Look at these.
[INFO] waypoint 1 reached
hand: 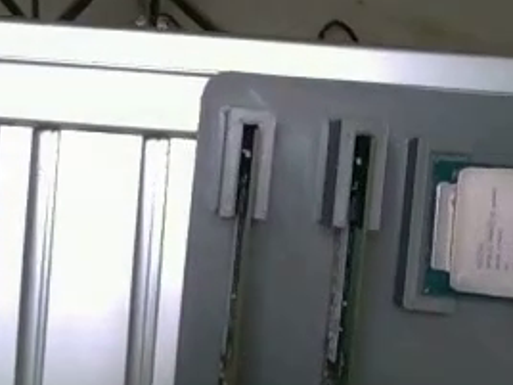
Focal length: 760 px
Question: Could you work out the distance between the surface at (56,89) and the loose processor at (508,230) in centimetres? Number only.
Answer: 16.2

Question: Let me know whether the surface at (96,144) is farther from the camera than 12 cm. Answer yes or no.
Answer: yes

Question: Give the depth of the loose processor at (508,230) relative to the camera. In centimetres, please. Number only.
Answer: 25.6

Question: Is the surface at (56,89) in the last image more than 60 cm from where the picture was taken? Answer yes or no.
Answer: no

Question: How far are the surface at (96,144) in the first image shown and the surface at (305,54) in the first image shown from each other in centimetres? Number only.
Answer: 8.1

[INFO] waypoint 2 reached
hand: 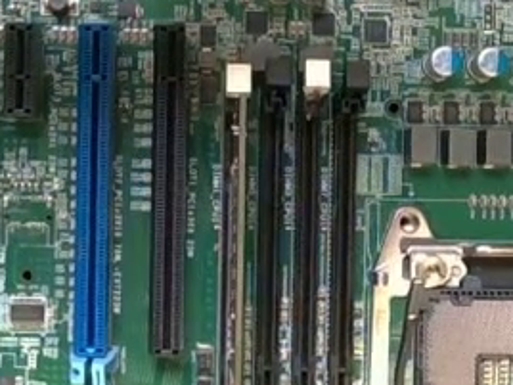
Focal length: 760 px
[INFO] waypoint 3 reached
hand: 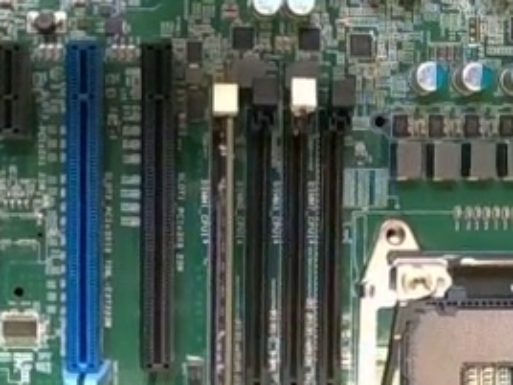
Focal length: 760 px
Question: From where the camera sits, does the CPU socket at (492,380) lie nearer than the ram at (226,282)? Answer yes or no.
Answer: no

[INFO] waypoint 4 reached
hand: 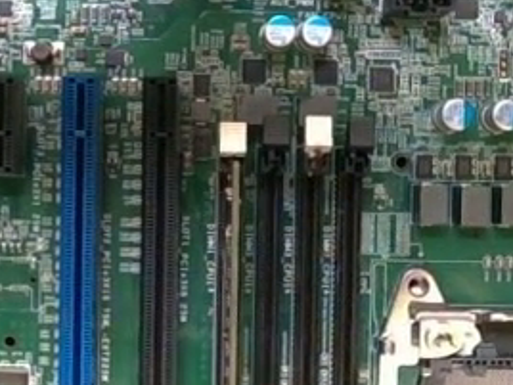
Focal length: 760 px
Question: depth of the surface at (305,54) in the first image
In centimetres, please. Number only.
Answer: 27.0

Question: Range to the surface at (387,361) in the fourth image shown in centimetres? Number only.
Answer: 20.3

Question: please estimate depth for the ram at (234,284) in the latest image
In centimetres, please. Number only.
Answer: 19.8

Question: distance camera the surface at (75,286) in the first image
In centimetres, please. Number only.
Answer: 26.7

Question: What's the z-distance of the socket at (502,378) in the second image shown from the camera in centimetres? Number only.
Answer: 22.2

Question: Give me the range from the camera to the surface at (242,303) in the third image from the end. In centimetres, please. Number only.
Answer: 19.2

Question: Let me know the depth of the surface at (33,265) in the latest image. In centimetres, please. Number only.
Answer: 19.7

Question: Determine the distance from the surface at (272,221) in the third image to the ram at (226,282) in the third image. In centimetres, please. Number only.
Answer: 3.0

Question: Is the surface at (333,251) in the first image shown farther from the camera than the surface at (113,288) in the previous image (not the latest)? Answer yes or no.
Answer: yes

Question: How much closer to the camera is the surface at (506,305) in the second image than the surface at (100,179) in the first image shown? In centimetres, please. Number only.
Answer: 4.8

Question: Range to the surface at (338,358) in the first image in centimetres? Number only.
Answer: 25.3

